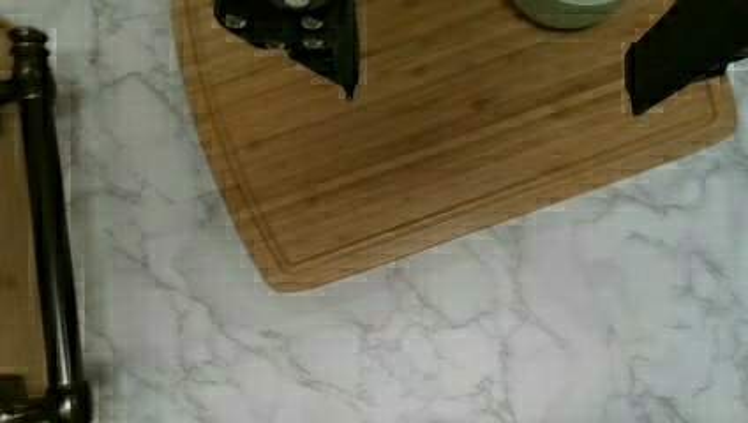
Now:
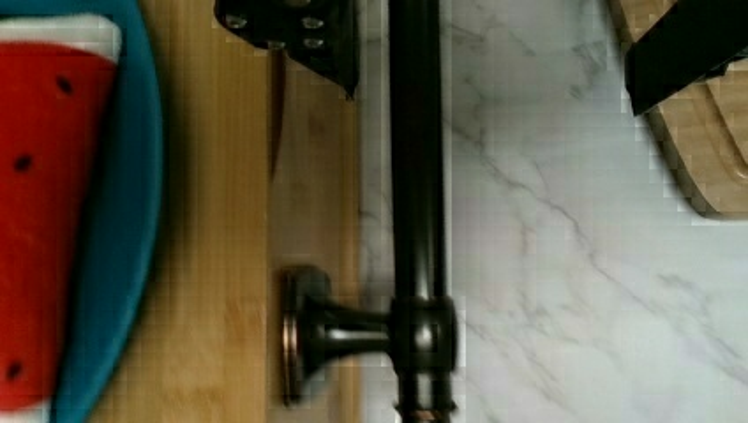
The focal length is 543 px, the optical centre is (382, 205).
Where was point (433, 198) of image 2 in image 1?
[66, 326]
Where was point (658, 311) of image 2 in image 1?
[261, 354]
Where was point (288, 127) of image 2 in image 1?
out of view
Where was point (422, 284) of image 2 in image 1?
[63, 373]
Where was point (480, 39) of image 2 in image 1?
[138, 196]
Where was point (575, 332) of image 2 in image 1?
[215, 377]
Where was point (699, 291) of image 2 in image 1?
[282, 338]
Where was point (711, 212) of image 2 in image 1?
[277, 291]
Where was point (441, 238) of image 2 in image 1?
[75, 348]
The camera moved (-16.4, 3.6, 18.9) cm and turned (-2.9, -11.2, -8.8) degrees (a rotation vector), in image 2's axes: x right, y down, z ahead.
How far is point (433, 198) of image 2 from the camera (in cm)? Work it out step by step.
Match in image 1: (66, 326)
Lens distortion: small
Corrected for the turn = (66, 326) rotated by (2.9, 11.2, 8.8) degrees = (186, 251)
Parallax in x = 186 - 433 = -247 px
Pixels from centre = 186 - 382 = -196 px
Depth = (focal length * move right - pixels from centre * move ahead) / parallax = (543 * (-16.4) - (-196) * 18.9) / (-247) = (-8905.2 - (-3704.4)) / (-247) = -5200.8 / (-247) = 21.1 cm
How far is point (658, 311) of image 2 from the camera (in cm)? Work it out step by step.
Match in image 1: (261, 354)
Lens distortion: small
Corrected for the turn = (261, 354) rotated by (2.9, 11.2, 8.8) degrees = (351, 310)
Parallax in x = 351 - 658 = -307 px
Pixels from centre = 351 - 382 = -31 px
Depth = (focal length * move right - pixels from centre * move ahead) / parallax = (543 * (-16.4) - (-31) * 18.9) / (-307) = (-8905.2 - (-585.9)) / (-307) = -8319.3 / (-307) = 27.1 cm
